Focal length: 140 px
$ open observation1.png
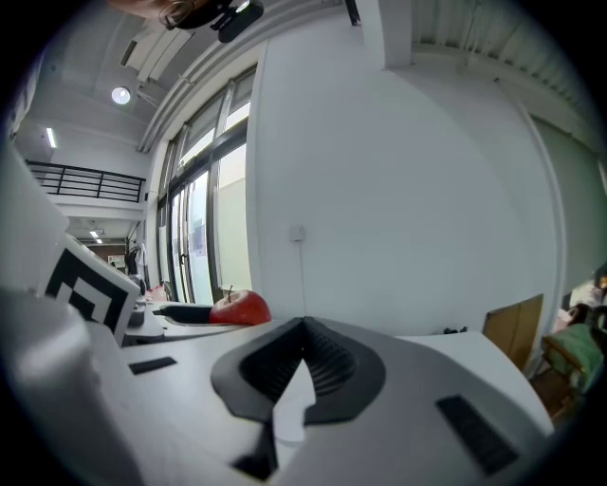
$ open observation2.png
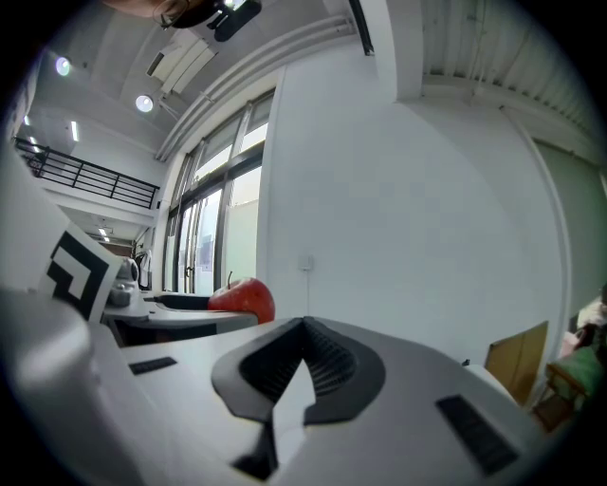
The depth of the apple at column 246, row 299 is 0.133 m.
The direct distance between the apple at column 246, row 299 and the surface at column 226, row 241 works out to 1.777 m.
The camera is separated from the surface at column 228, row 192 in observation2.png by 1.738 m.
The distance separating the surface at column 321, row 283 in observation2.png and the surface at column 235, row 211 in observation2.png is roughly 1.446 m.
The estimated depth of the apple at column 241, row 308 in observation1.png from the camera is 0.146 m.
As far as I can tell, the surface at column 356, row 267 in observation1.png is 0.680 m from the camera.
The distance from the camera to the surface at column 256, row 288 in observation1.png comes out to 0.906 m.
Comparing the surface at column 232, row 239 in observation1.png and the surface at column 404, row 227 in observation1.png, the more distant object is the surface at column 232, row 239 in observation1.png.
